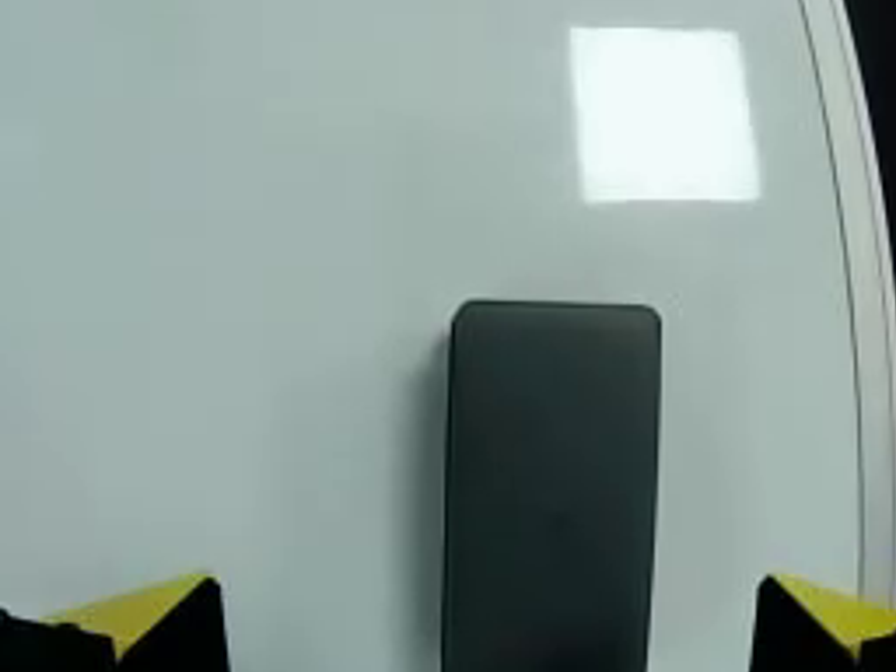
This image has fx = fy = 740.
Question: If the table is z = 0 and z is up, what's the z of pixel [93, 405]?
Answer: It's 0.00 m up.

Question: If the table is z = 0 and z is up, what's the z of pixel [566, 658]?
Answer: It's 0.04 m up.

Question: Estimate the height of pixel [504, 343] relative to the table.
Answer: Its height is 0.04 m.

